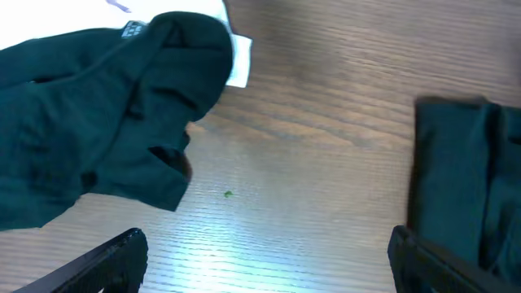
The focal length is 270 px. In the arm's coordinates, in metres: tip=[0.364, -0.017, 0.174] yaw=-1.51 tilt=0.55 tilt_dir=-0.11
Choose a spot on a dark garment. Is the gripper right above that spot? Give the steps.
Dark garment: pixel (466, 187)
Going straight down, the gripper lands at: (243, 193)
Offset right in the image ≈ 0.227 m
Offset up in the image ≈ 0.008 m
Image right, in the arm's axes = (cos(yaw), sin(yaw)) = (cos(-1.51), sin(-1.51)) = (0.061, -0.998)
Image up, in the arm's axes = (-sin(yaw), cos(yaw)) = (0.998, 0.061)
Move = offset right × image right + offset up × image up = 0.227 × (0.061, -0.998) + 0.008 × (0.998, 0.061) = (0.022, -0.226) m
Goal = tip + move = (0.364, -0.017) + (0.022, -0.226) = (0.386, -0.243) m
Distance to move = √(0.022² + (-0.226)²) = 0.227 m
Lined up (within 0.02 m)? 0.227 ≥ 0.02, so no
